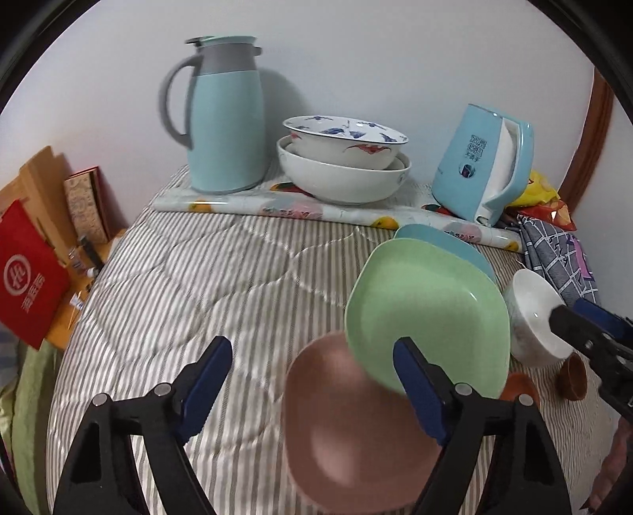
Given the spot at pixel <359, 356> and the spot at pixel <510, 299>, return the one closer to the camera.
spot at pixel <359, 356>
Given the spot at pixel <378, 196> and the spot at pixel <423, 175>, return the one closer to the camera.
spot at pixel <378, 196>
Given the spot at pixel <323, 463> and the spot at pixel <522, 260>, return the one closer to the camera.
spot at pixel <323, 463>
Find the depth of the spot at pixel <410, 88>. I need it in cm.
31.5
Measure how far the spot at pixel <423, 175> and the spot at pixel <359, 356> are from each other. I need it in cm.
44.1
